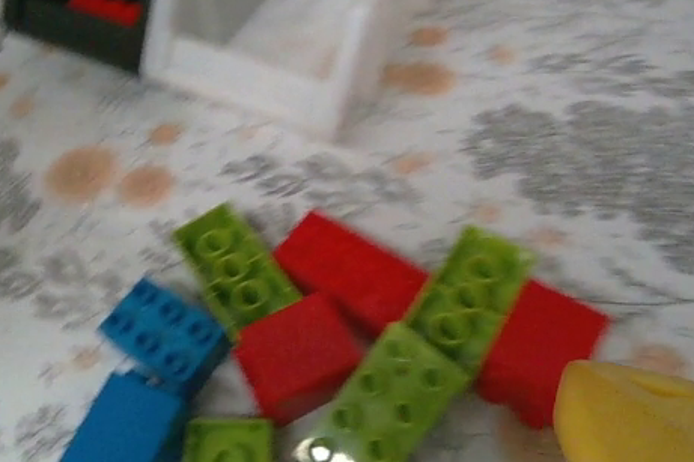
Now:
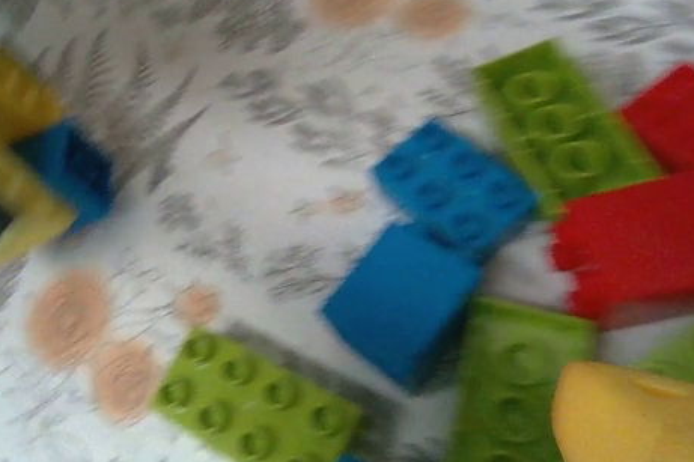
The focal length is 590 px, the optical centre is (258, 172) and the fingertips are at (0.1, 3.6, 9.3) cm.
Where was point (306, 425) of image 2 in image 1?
out of view
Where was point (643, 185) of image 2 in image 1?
[287, 308]
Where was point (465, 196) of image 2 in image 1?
[173, 338]
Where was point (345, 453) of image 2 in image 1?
out of view
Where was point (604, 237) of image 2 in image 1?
[265, 352]
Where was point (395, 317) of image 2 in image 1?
[119, 454]
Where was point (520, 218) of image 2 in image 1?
[214, 348]
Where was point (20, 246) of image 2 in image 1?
out of view
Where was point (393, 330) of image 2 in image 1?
out of view
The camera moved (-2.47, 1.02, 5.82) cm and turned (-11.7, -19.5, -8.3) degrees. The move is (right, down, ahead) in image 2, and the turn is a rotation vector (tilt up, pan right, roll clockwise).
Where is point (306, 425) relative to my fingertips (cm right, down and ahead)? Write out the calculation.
Same point in image 1: out of view, so can't triangulate
Depth ≈ 17.0 cm
Right of the camera = (x - centre x) · depth / focal length = (306 - 258) · 17.0 / 590 = 1.4 cm
Down from the camera = (y - centre y) · depth / focal length = (425 - 172) · 17.0 / 590 = 7.3 cm
Offset = (right, down, depth) - fingertips = (1.4, 7.3, 17.0) - (0.1, 3.6, 9.3) = (1.3, 3.7, 7.7) cm
Between the fingers? no
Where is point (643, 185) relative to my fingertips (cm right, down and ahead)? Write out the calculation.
Same point in image 1: (287, 308)
Lens distortion: small
Corrected for the turn = (287, 308) rotated by (11.7, 19.5, 8.3) degrees = (483, 208)
Shift in x = 483 - 643 = -160 px
Pixels from centre = 483 - 258 = 225 px
Depth = (focal length · move right - pixels from centre · move ahead) / shift = (590 · (-2.47) - 225 · 5.82) / (-160) = (-1457.3 - 1309.5) / (-160) = -2766.8 / (-160) = 17.3 cm
Right of the camera = (x - centre x) · depth / focal length = (643 - 258) · 17.3 / 590 = 11.3 cm
Down from the camera = (y - centre y) · depth / focal length = (185 - 172) · 17.3 / 590 = 0.4 cm
Offset = (right, down, depth) - fingertips = (11.3, 0.4, 17.3) - (0.1, 3.6, 9.3) = (11.2, -3.2, 8.0) cm
Between the fingers? no
